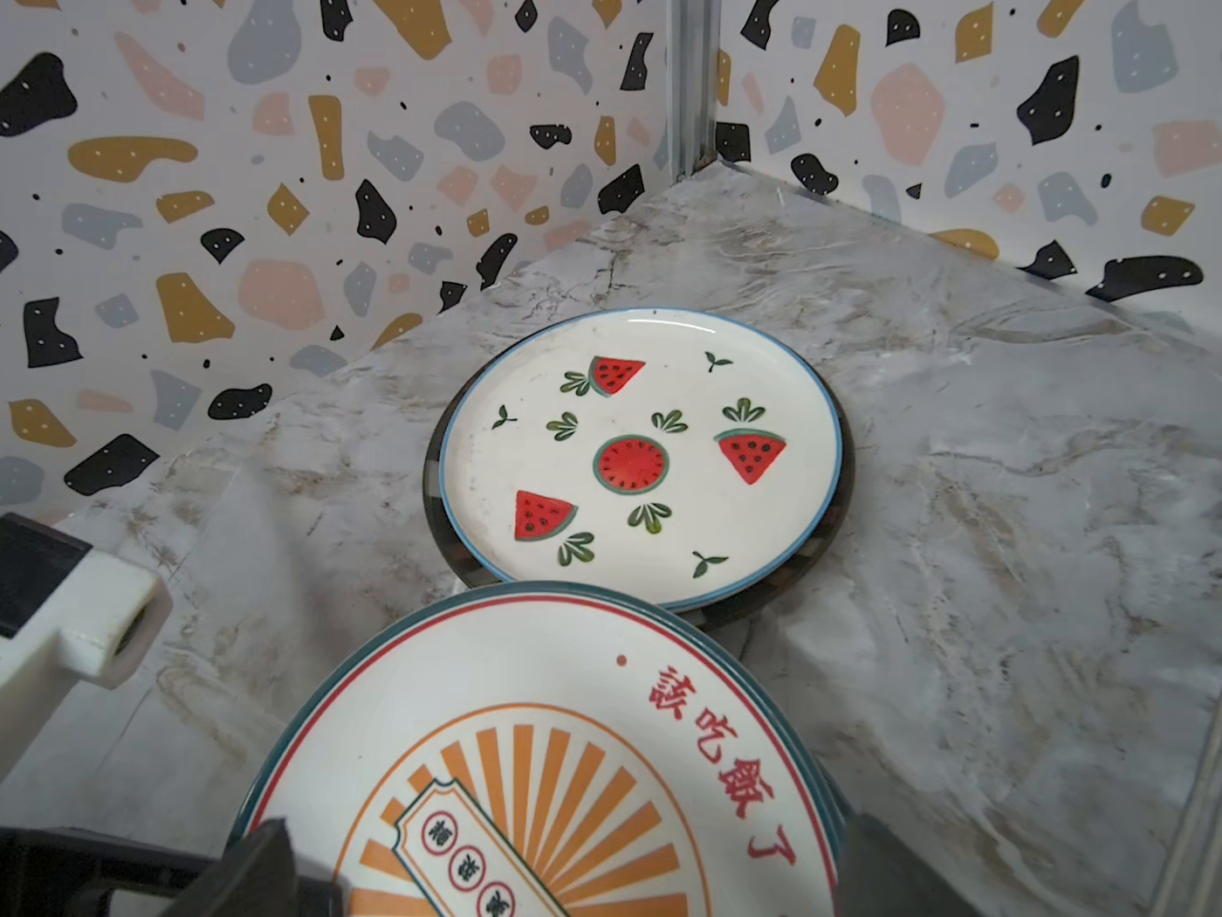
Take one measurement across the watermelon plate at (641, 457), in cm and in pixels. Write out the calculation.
Physical size ≈ 4.0 cm
Edges: (593, 465), (669, 465)
Apparent size = 669 - 593 = 76 px
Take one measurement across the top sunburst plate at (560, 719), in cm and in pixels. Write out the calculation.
Physical size ≈ 18.4 cm
Edges: (240, 812), (844, 812)
Apparent size = 844 - 240 = 604 px
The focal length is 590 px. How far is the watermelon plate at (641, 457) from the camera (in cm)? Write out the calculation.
Depth = focal length × physical size / apparent size = 590 × 4.0 / 76 = 31.1 cm
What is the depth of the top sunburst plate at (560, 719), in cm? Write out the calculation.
Depth = focal length × physical size / apparent size = 590 × 18.4 / 604 = 18.0 cm
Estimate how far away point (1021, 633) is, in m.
0.251
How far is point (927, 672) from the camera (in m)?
0.247
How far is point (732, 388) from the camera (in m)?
0.337
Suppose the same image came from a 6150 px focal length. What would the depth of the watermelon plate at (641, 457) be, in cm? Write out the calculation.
Depth = focal length × physical size / apparent size = 6150 × 4.0 / 76 = 323.7 cm
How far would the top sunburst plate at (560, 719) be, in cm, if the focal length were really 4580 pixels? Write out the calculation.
Depth = focal length × physical size / apparent size = 4580 × 18.4 / 604 = 139.5 cm
